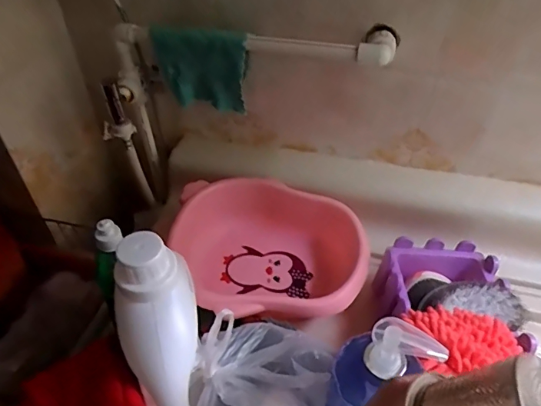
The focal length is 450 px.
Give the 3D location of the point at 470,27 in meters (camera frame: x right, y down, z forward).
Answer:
(0.270, -0.237, 0.609)

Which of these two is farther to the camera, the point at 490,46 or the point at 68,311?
the point at 68,311

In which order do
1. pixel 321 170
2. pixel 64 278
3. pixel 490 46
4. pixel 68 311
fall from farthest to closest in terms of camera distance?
1. pixel 321 170
2. pixel 64 278
3. pixel 68 311
4. pixel 490 46

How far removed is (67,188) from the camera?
0.80 m

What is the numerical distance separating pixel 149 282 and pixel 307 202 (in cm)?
35.3

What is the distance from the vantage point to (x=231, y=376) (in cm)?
49.5

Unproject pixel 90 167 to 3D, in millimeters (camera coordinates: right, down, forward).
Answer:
(-322, -64, 804)

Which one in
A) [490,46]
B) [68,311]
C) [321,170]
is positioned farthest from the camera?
[321,170]

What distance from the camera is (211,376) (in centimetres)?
49.4

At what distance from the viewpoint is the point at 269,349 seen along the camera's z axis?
0.52 metres

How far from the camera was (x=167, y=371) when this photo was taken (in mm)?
451

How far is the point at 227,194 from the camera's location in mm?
740

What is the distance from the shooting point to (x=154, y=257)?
0.42 meters

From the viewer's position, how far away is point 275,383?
472 mm

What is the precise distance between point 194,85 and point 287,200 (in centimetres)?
23.4

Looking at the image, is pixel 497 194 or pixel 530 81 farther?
pixel 497 194

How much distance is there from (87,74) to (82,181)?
192mm

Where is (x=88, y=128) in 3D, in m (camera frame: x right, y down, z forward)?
(-0.351, -0.143, 0.871)

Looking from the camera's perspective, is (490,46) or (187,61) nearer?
(490,46)

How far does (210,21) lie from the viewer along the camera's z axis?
0.64m

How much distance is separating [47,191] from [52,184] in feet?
0.05

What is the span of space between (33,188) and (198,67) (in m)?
0.34

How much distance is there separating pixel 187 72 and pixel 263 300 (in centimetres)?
36.0
